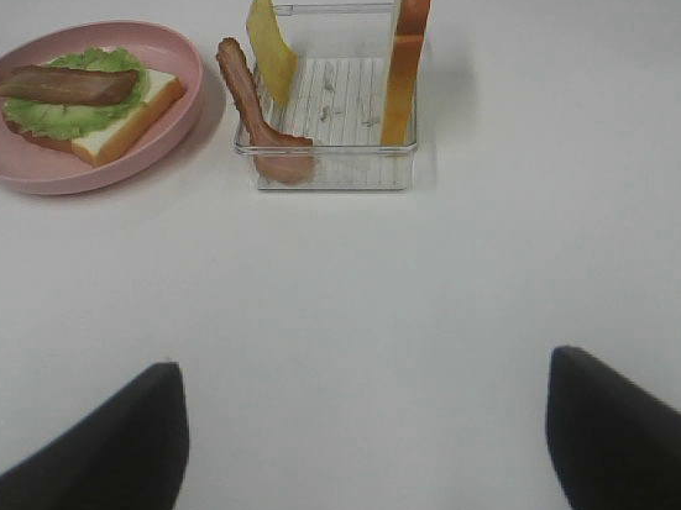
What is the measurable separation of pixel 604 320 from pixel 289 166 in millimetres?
239

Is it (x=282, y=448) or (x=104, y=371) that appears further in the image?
(x=104, y=371)

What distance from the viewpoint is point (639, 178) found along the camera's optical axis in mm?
454

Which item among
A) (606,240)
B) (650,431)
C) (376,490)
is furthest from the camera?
(606,240)

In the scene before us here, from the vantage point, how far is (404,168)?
0.448 m

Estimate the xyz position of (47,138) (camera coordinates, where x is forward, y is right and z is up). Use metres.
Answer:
(0.500, -0.232, 0.093)

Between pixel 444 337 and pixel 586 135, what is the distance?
22.2 cm

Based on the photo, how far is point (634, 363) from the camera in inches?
14.37

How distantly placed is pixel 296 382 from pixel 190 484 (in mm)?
79

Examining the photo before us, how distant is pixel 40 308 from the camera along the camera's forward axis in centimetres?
42.5

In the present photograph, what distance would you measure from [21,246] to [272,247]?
18.4 cm

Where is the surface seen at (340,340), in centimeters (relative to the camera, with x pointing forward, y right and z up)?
(39.0, 0.0, -5.4)

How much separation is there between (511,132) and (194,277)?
273 mm

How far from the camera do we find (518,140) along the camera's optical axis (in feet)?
1.608

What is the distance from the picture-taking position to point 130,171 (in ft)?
1.582

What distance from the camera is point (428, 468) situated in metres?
0.338

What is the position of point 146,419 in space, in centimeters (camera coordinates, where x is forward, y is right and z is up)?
(10.1, -3.1, -2.6)

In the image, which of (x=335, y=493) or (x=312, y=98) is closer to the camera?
(x=335, y=493)

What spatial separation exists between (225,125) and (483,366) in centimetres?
30.1

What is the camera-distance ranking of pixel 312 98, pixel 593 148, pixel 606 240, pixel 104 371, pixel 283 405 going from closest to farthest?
pixel 283 405, pixel 104 371, pixel 606 240, pixel 593 148, pixel 312 98

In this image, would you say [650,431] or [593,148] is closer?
[650,431]

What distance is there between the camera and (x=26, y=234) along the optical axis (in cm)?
46.8

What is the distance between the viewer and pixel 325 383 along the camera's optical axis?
37.3 centimetres
